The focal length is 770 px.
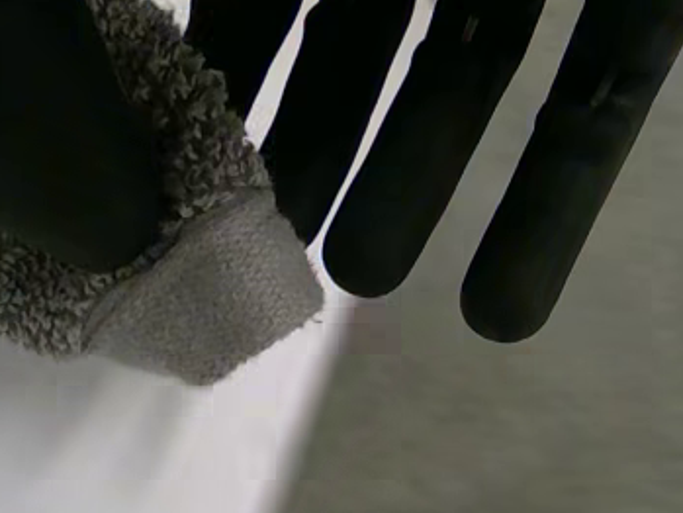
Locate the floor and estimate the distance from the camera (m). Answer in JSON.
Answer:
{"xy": [590, 443], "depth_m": 0.858}

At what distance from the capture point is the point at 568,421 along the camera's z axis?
33.49 inches

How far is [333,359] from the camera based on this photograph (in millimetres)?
887

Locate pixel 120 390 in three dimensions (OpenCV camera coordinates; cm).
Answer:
(-6.0, 3.6, 20.3)

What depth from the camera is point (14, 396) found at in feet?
0.57

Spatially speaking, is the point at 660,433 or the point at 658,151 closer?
the point at 658,151

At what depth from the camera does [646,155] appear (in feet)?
2.21

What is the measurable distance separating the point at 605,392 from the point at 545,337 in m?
0.09

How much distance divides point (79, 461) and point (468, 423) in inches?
29.33

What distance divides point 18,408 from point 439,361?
702 millimetres

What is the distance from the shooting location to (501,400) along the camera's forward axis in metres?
0.86

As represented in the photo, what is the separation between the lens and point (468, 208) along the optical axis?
2.422ft

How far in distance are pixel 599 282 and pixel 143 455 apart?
2.029 feet

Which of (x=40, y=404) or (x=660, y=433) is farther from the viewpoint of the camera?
(x=660, y=433)

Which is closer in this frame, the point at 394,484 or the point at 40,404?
the point at 40,404

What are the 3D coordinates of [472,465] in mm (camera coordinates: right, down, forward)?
(156, 250, 925)

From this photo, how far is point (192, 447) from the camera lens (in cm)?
22.3

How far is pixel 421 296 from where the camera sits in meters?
0.81
